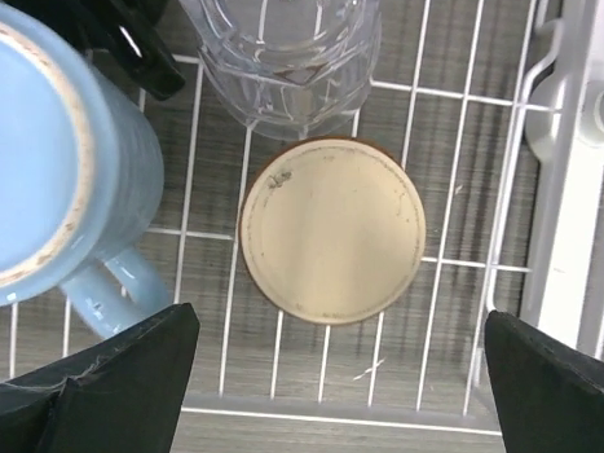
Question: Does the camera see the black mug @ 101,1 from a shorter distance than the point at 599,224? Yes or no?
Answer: yes

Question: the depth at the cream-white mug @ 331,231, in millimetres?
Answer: Depth: 173 mm.

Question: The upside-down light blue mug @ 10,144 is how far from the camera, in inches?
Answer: Roughly 6.8 in.

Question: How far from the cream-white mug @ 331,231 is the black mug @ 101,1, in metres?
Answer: Around 0.115 m.

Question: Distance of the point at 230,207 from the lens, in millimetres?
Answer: It's roughly 302 mm from the lens.

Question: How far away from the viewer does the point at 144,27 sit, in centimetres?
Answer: I'd say 20.2 cm.

